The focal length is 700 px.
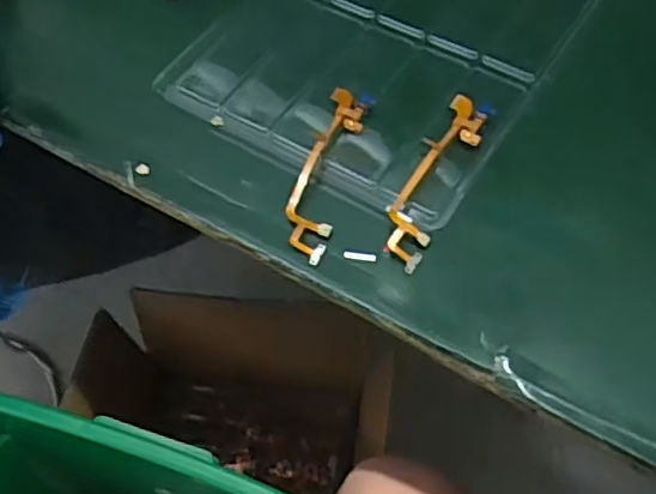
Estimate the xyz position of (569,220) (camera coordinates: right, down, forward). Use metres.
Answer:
(0.144, -0.016, 0.418)

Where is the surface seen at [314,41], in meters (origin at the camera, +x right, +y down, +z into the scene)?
(-0.010, -0.148, 0.506)

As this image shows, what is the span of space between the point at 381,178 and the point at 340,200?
0.030 metres

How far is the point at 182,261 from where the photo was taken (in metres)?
1.248

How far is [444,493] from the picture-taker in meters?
0.521

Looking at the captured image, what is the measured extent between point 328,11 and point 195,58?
105 millimetres

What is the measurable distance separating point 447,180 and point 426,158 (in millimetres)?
19

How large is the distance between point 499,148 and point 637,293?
0.120m

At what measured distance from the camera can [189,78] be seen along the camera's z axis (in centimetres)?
49.4

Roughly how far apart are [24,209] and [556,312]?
2.249ft

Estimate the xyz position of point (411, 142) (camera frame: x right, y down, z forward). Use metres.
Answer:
(0.052, -0.066, 0.442)

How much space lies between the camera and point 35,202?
86.2 cm

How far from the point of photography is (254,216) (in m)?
0.424

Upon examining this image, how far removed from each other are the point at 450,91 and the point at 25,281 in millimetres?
616

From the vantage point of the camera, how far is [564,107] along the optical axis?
1.501 ft

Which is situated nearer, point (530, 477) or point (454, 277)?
point (454, 277)

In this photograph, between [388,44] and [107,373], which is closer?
[388,44]

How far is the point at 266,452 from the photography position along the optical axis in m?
0.946

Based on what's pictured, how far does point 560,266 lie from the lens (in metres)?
0.402

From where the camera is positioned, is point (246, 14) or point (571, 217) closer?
point (571, 217)

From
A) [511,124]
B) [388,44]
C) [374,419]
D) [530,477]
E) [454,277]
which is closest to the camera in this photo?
[454,277]

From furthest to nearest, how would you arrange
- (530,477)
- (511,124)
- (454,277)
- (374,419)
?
1. (530,477)
2. (374,419)
3. (511,124)
4. (454,277)

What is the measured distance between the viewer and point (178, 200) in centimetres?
44.1
